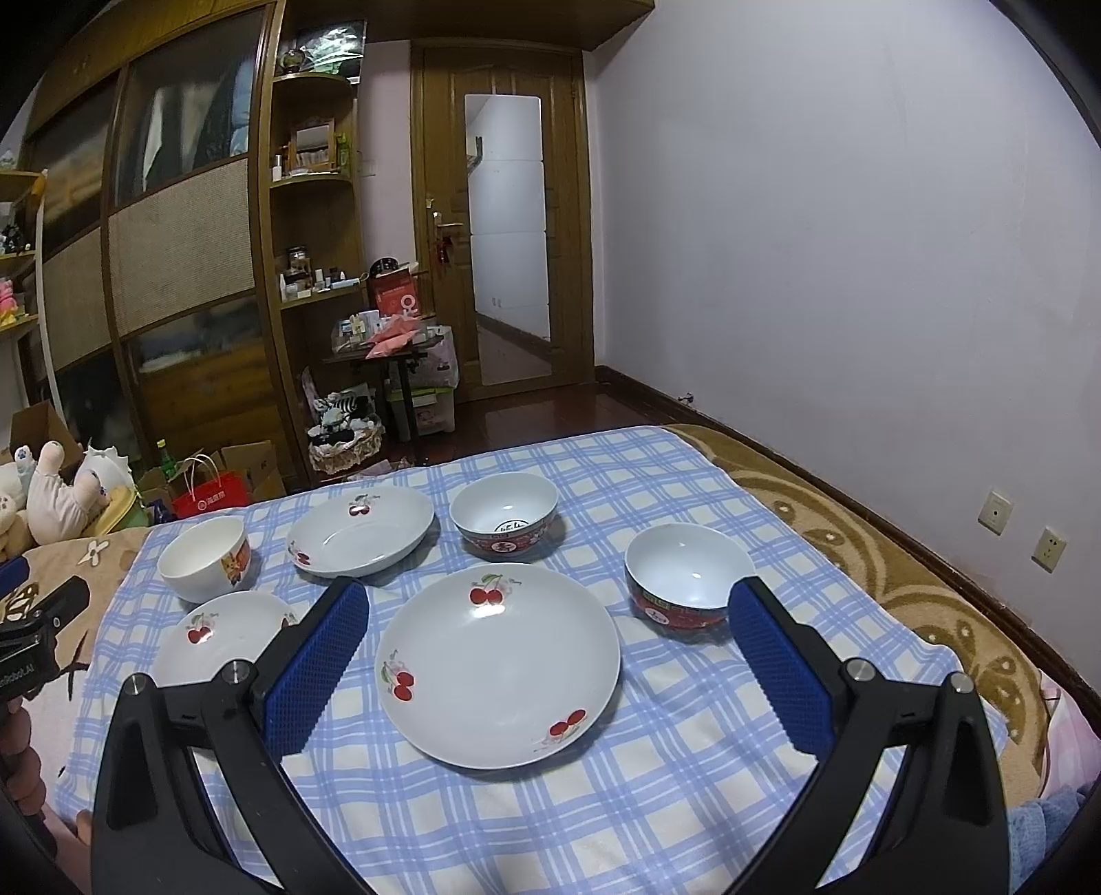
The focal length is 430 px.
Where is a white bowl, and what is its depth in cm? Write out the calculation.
Location: (502, 514)
Edge pixels: (450, 512), (553, 512)
Apparent size = 553 − 450 = 103 px
Actual size ≈ 11.0 cm
Distance = focal length × actual size ÷ apparent size = 430 × 11.0 ÷ 103 = 45.9 cm
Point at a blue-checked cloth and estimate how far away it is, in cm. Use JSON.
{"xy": [686, 772], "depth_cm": 21.3}
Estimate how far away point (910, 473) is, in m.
0.847
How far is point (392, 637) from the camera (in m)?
0.308
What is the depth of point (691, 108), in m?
1.171
